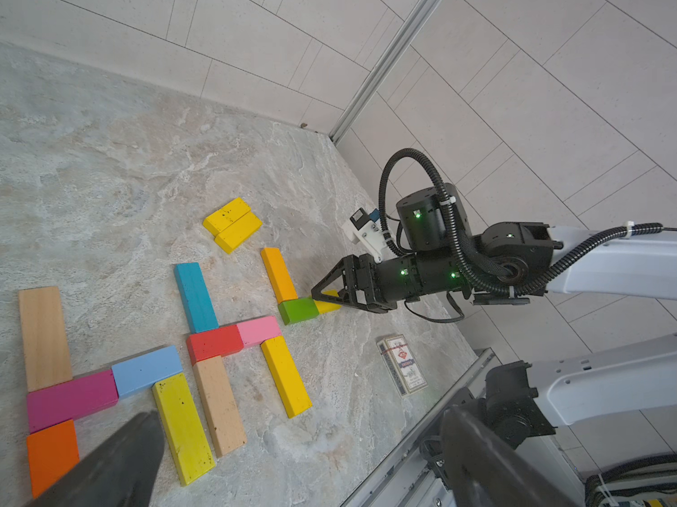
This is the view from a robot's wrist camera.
Operator: Looking at this frame, how far are the fingertips from the separate yellow block at pixel [230, 213]?
[a] 254 millimetres
[b] 410 millimetres
Robot: [b]
Operator: Q: lateral offset of the long yellow block at pixel [275, 266] from the end effector's fingertips.
[a] 44 millimetres left
[b] 44 millimetres right
Robot: [a]
Operator: How long is a straight line from the fingertips to the orange block at pixel [52, 447]?
[a] 251 millimetres
[b] 455 millimetres
Robot: [a]
